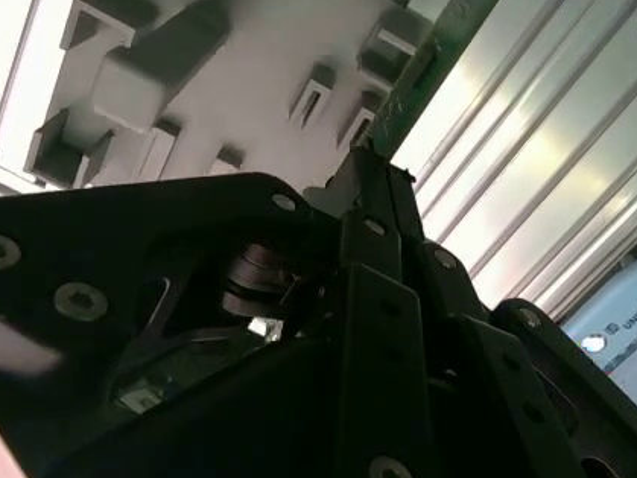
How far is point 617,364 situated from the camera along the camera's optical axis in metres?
0.47

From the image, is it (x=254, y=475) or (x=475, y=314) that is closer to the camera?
(x=254, y=475)

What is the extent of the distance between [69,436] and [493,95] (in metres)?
0.37

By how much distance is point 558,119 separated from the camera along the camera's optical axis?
0.40 m

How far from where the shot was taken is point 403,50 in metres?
0.34

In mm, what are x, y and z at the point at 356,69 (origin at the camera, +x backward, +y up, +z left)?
(-383, 109, -25)

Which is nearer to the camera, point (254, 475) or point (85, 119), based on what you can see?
point (254, 475)

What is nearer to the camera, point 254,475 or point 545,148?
point 254,475

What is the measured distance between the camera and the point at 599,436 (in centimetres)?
10.4

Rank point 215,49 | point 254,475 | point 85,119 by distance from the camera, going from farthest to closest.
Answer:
point 85,119, point 215,49, point 254,475

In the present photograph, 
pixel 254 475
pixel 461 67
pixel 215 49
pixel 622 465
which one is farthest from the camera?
pixel 461 67

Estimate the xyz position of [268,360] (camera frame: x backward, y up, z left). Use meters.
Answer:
(-0.084, -0.017, 0.007)

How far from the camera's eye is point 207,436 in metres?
0.07

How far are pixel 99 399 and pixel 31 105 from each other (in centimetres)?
40.7

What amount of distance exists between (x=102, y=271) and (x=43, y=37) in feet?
1.24

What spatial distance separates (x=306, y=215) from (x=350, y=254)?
1.3 cm

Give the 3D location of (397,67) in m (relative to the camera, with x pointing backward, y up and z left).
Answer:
(-0.361, 0.104, -0.048)

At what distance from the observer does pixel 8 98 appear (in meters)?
0.42

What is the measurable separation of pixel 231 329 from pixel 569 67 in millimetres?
344

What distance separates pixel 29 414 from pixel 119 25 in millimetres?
316

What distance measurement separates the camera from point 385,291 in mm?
99

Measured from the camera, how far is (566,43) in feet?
1.21

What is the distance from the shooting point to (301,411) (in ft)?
0.26
